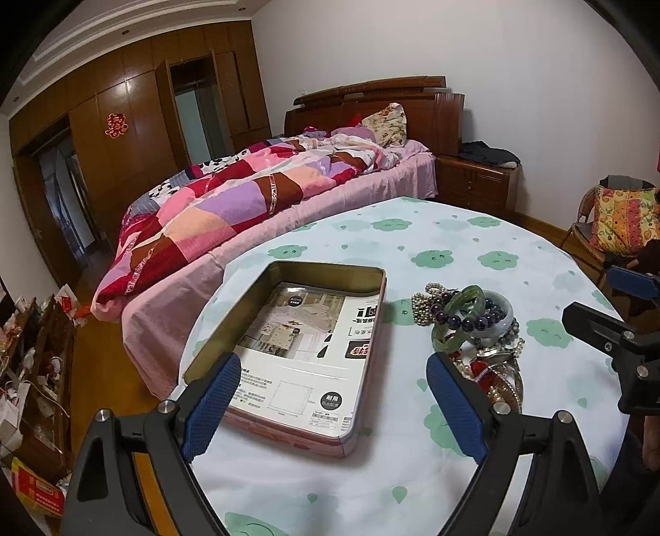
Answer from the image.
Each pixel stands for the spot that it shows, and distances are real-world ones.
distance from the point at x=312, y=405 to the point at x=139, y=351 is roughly 77.1 cm
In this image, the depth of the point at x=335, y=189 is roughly 111.8 cm.
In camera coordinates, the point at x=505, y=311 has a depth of 23.3 cm.
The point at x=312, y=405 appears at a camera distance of 20.6 cm.
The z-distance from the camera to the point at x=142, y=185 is 223.6 cm.
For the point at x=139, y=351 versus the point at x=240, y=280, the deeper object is the point at x=139, y=351.
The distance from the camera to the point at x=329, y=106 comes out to 202.8 cm.
